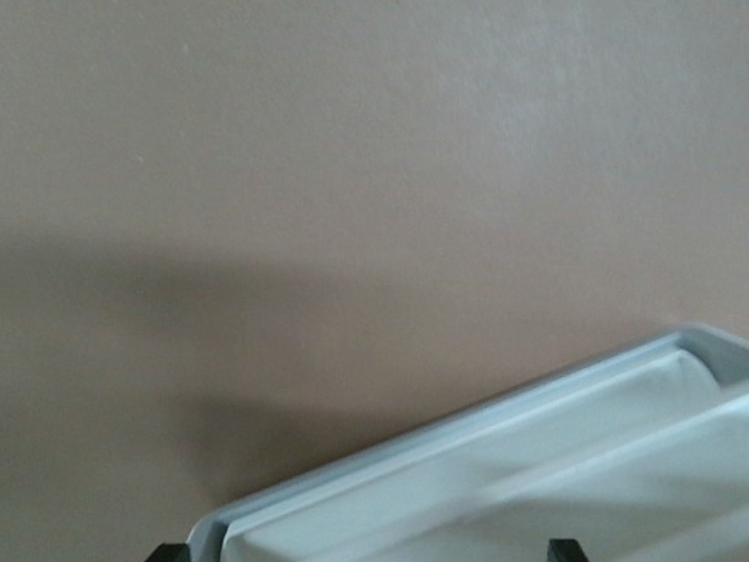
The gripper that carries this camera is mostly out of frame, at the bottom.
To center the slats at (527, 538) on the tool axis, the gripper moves 5.7 cm to the right and 2.5 cm down.
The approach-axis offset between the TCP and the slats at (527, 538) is 6.6 cm.
